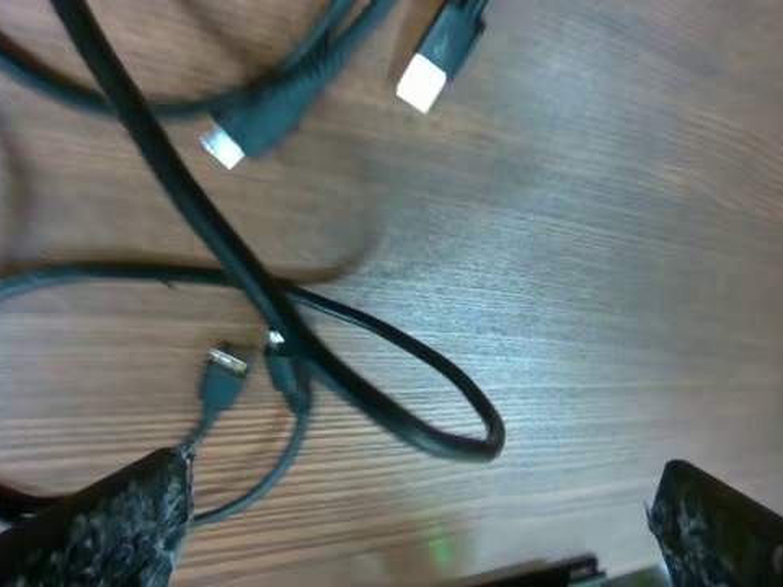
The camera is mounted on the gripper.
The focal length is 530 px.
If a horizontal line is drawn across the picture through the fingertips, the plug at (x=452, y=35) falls above it.
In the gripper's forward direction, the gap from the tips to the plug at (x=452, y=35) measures 11 centimeters.
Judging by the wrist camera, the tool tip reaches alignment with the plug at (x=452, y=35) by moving up.
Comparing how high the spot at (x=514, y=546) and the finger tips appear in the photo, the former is lower.
